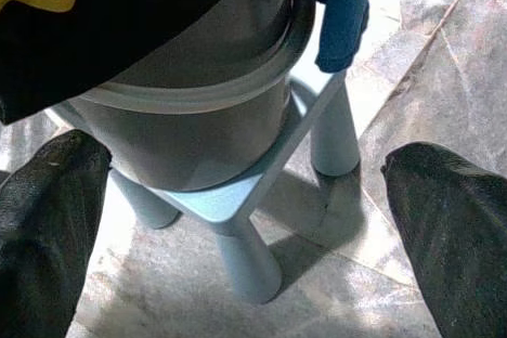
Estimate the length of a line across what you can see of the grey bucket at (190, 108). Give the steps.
True span ~ 24.0 cm
Endpoints: (114, 164), (312, 21)
Apparent span = sqrt((312 - 114)**2 + (164 - 21)**2) = 244 px
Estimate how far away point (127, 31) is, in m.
0.232
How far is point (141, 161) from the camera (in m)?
0.428
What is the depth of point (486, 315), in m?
0.068
